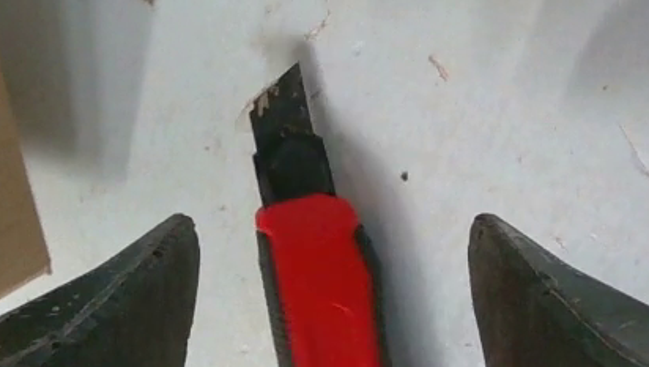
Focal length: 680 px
For the point at (90, 106) and the point at (578, 144), how much farther from the camera is the first?
A) 386 millimetres
B) 119 millimetres
C) 66 millimetres
D) 214 millimetres

C

Looking from the camera, how much further away is the point at (411, 252) than the point at (167, 281)?
A) 46 millimetres
B) 70 millimetres

B

Straight-line distance, the point at (411, 252) to the point at (541, 312)?
A) 60 millimetres
B) 242 millimetres
C) 152 millimetres
D) 95 millimetres

D

Is the point at (541, 312) out past 51 millimetres from the camera?
A) No
B) Yes

B

Please determine how far apart the point at (90, 106) and the point at (167, 281) are.
A) 77 millimetres
B) 126 millimetres
C) 343 millimetres
D) 208 millimetres

B

How far into the scene is the point at (191, 18), counting from the camera?
A) 422 millimetres
B) 201 millimetres

B

Give me the range from the camera to the point at (215, 82).
A) 101 millimetres
B) 412 millimetres
C) 204 millimetres

C

